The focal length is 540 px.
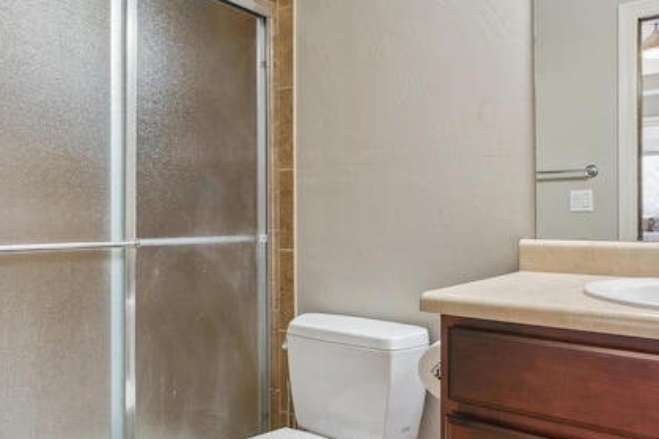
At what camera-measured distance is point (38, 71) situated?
147 centimetres

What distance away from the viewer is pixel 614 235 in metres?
1.33

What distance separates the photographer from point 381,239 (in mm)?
1746

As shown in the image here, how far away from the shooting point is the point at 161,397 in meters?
1.76

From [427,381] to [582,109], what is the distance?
2.73 feet

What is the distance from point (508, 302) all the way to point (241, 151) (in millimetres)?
1325

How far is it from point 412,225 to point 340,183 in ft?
1.06

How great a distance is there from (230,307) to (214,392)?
295mm

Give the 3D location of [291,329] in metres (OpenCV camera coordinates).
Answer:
(-0.11, 0.35, 1.71)

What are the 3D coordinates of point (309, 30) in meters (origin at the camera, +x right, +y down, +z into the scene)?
(-0.07, -0.68, 1.94)

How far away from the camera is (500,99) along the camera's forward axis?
1.48 m

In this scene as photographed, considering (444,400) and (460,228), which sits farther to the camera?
(460,228)

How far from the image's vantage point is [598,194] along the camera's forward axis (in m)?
1.35

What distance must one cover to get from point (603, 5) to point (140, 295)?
1564 mm

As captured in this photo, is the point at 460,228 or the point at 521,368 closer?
the point at 521,368

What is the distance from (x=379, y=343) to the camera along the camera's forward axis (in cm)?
150

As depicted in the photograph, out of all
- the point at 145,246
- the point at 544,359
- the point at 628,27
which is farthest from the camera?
the point at 145,246

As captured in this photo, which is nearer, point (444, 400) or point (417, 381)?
point (444, 400)

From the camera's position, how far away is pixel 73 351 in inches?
61.3

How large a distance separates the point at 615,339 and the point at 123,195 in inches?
54.5

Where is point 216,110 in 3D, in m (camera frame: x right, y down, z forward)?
(-0.39, -0.38, 1.92)

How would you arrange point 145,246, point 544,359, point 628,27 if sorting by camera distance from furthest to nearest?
point 145,246, point 628,27, point 544,359

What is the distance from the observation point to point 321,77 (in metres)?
1.90
